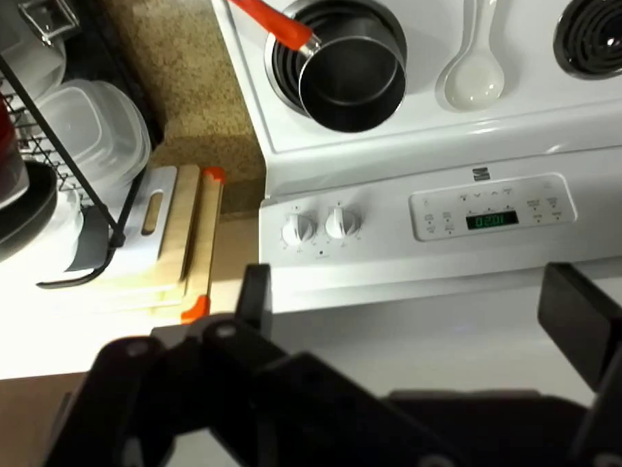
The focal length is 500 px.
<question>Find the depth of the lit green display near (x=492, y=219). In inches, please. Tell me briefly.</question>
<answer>32.8 inches or so.</answer>
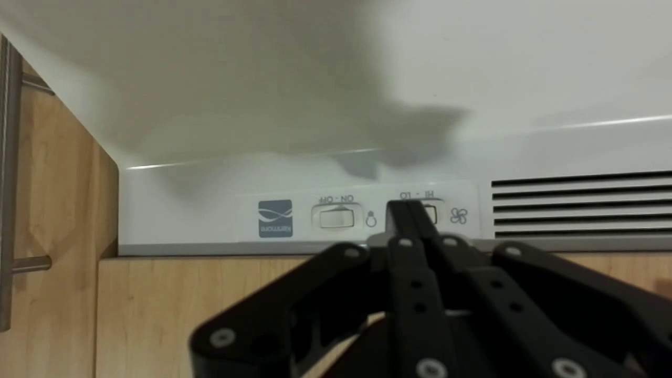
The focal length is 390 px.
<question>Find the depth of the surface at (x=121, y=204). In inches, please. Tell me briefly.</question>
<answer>10.7 inches or so.</answer>
